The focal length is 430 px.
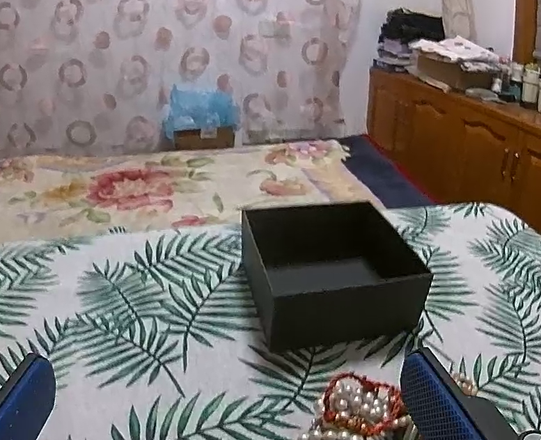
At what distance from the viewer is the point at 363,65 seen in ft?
7.74

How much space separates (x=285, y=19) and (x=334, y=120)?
2.091ft

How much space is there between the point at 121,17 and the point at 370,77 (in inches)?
55.83

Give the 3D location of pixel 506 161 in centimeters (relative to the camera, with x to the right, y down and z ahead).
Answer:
(91.4, -22.7, 146.6)

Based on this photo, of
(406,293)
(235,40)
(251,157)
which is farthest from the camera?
(235,40)

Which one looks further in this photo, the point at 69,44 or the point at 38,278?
the point at 69,44

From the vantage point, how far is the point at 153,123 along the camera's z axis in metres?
2.15

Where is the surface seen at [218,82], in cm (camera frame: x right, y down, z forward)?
(-26.1, -72.4, 216.4)

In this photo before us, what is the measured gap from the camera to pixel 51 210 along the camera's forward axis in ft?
3.61

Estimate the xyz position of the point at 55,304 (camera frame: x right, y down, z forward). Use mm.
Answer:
(-189, 74, 339)

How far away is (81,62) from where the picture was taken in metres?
1.90

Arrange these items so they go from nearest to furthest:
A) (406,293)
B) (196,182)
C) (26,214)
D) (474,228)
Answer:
(406,293), (474,228), (26,214), (196,182)

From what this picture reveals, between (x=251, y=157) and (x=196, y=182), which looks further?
(x=251, y=157)

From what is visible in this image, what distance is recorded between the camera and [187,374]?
0.940 feet

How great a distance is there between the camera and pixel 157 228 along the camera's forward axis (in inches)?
40.80

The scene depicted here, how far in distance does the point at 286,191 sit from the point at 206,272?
0.91 meters

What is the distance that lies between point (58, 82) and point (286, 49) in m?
1.20

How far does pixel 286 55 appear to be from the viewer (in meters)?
2.17

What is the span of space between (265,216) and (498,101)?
5.476 feet

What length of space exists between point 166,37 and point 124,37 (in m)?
0.21

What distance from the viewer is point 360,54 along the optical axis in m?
2.30

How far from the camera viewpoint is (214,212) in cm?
114.0

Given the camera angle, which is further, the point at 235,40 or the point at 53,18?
the point at 235,40
